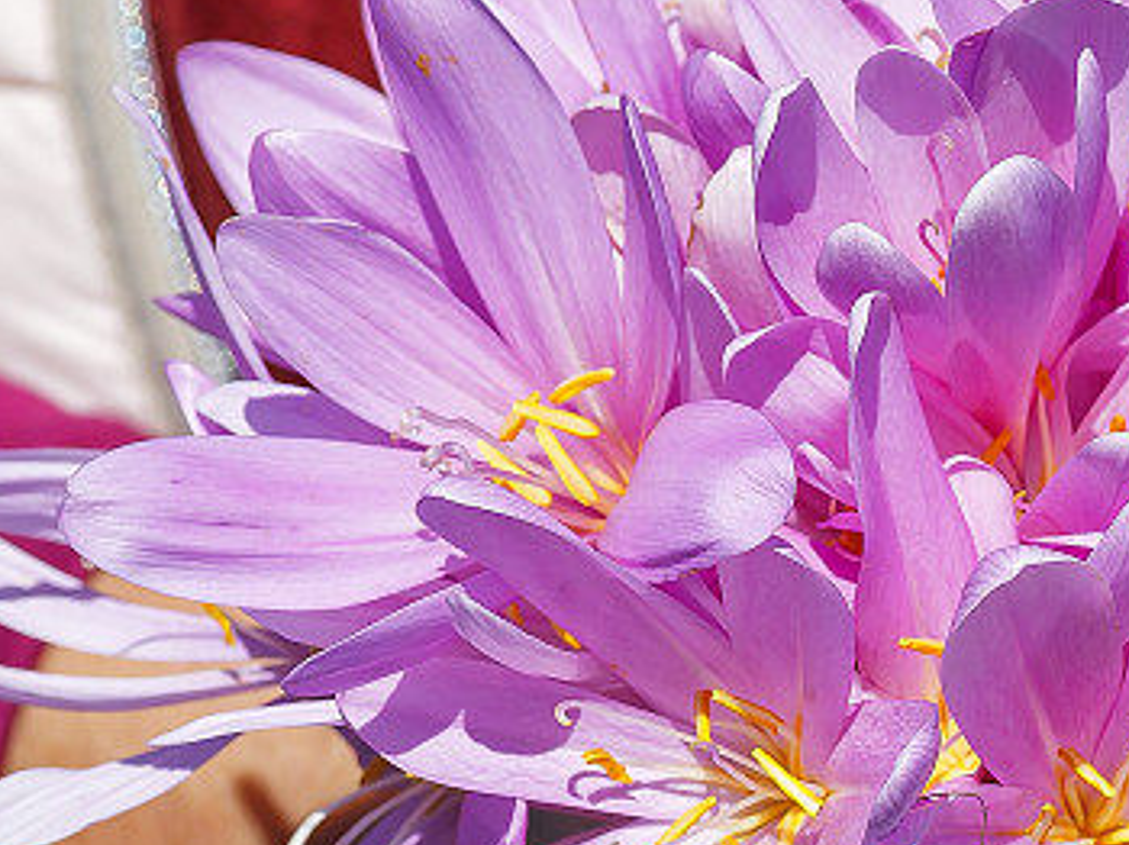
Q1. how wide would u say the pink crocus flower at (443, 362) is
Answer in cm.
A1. 6.4

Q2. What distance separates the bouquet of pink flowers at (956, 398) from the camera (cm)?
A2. 35.6

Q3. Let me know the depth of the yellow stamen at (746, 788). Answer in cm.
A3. 35.9

